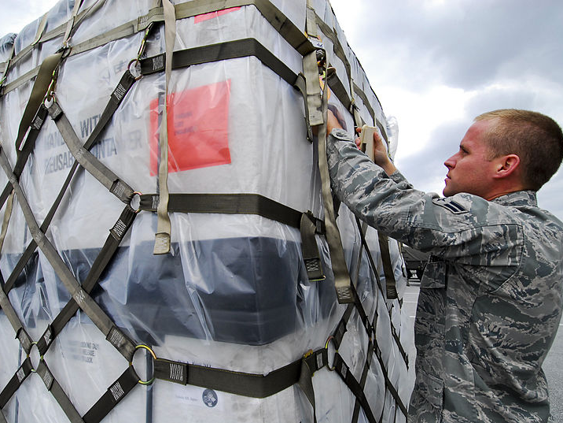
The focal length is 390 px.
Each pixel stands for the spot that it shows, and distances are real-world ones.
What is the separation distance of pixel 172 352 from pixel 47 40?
1.47 metres

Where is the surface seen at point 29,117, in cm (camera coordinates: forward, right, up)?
(162, -107, 40)

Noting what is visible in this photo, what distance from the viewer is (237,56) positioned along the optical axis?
1130mm

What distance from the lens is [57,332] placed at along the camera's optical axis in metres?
1.49

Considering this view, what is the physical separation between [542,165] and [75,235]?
1.68 meters

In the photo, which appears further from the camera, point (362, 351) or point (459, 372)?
point (362, 351)

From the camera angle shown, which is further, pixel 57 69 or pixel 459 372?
pixel 57 69

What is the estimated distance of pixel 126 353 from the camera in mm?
1251

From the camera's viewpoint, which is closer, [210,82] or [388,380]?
[210,82]

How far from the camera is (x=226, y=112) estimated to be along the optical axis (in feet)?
3.68

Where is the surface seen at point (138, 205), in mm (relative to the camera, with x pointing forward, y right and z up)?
(1232, -455, 17)

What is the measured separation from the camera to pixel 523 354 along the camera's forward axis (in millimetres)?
1258

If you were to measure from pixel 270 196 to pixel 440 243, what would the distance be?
0.54 meters

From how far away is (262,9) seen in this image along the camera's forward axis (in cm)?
118

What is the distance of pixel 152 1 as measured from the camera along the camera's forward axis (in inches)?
51.3

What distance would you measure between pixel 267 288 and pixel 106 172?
0.71 m

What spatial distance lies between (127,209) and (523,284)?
126 centimetres

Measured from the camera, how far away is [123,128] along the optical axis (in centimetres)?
131

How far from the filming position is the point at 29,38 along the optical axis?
72.2 inches

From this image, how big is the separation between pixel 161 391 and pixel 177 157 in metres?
0.72

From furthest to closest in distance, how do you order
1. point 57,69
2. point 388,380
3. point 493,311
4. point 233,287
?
point 388,380 → point 57,69 → point 493,311 → point 233,287

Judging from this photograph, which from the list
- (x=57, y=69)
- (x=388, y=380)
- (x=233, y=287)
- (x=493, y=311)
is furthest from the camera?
(x=388, y=380)

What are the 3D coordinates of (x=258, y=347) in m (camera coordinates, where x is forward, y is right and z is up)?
(1.09, -0.07, -0.38)
